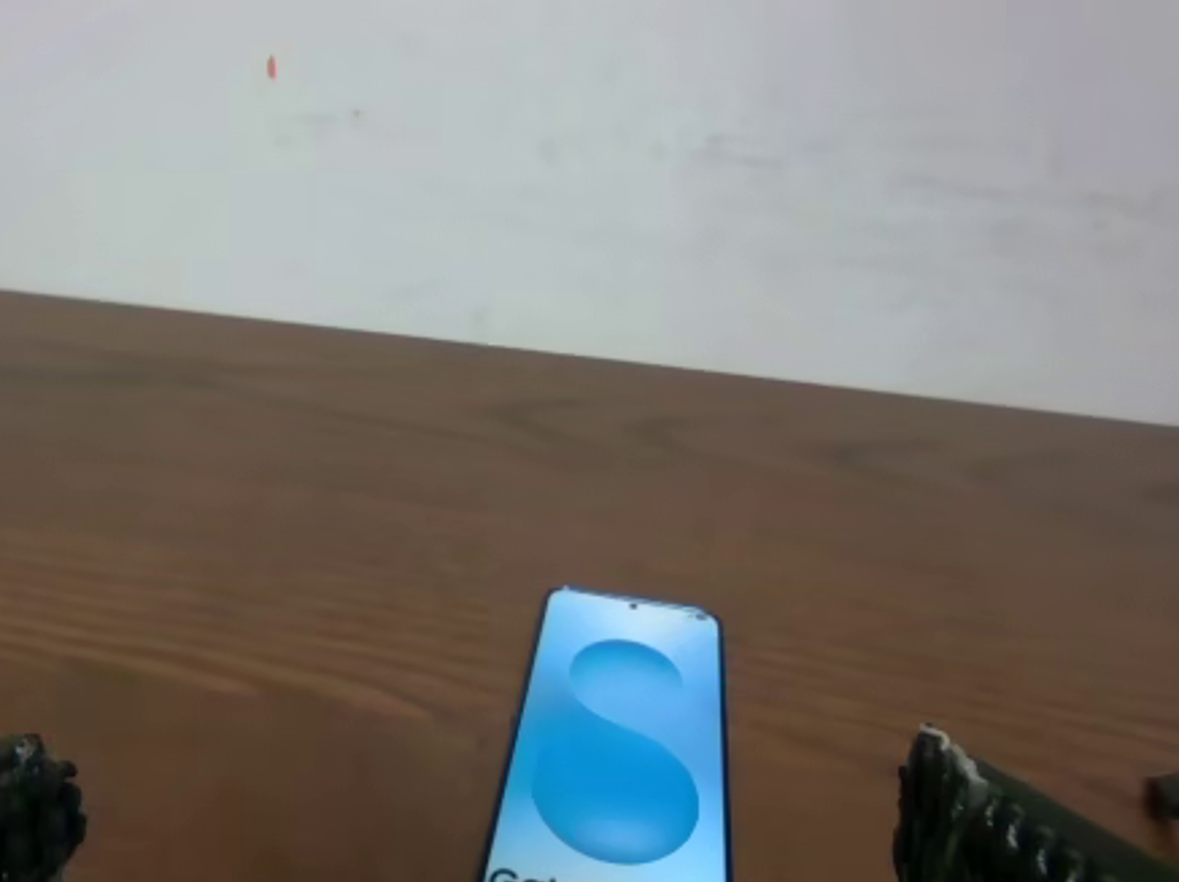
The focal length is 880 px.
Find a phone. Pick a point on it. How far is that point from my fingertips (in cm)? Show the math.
Where the fingertips would meet: pixel (486, 796), depth ≈ 9.5 cm
Phone: pixel (621, 770), depth ≈ 29.7 cm
Forward = object depth − fingertip depth = 29.7 − 9.5 = 20.2 cm
Right of the fingertips ≈ 4.4 cm
Down from the fingertips ≈ 6.2 cm
Total distance = √(forward² + right² + down²) = √(20.2² + 4.4² + 6.2²) = 21.6 cm
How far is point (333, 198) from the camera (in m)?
0.574
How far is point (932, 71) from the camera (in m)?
0.501
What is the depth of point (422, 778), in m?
0.298
